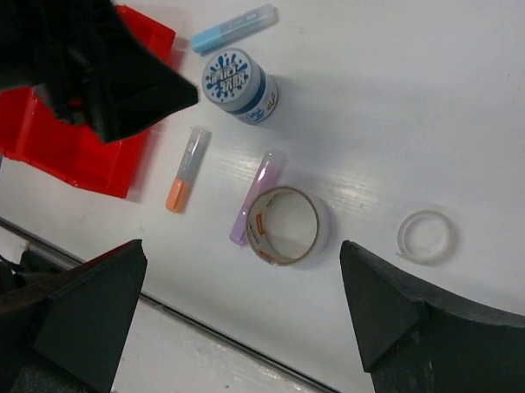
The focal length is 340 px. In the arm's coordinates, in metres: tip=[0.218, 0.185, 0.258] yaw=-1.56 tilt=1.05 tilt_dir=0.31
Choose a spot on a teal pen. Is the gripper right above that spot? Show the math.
Teal pen: at (258, 19)
Where the gripper would land: (354, 246)
Offset right in the image ≈ -0.103 m
Offset up in the image ≈ 0.279 m
Image right, in the arm's axes = (cos(yaw), sin(yaw)) = (cos(-1.56), sin(-1.56)) = (0.011, -1.000)
Image up, in the arm's axes = (-sin(yaw), cos(yaw)) = (1.000, 0.011)
Move = offset right × image right + offset up × image up = -0.103 × (0.011, -1.000) + 0.279 × (1.000, 0.011) = (0.278, 0.106) m
Target = tip + move = (0.218, 0.185) + (0.278, 0.106) = (0.496, 0.291) m
Distance to move = √(0.278² + 0.106²) = 0.298 m
Lined up (within 0.02 m)? 0.298 ≥ 0.02, so no
